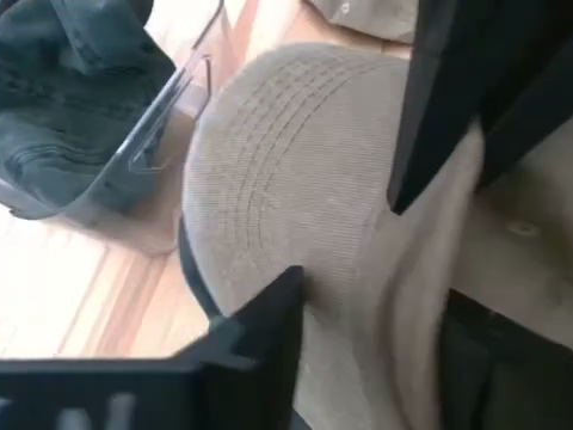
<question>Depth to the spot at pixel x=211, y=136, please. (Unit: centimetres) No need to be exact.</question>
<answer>12 centimetres</answer>
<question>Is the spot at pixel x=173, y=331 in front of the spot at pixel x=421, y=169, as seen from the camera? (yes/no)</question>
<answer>no</answer>
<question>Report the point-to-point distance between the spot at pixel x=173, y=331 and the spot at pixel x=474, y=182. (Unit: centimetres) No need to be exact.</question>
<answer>23 centimetres</answer>
